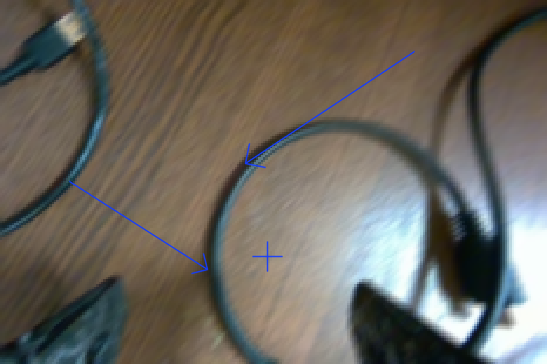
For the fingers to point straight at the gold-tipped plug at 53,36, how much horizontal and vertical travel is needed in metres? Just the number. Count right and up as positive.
[-0.093, 0.069]
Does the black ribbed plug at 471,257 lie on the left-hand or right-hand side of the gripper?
right
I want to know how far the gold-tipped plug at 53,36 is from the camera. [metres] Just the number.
0.162
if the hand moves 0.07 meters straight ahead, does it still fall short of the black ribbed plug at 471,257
No.
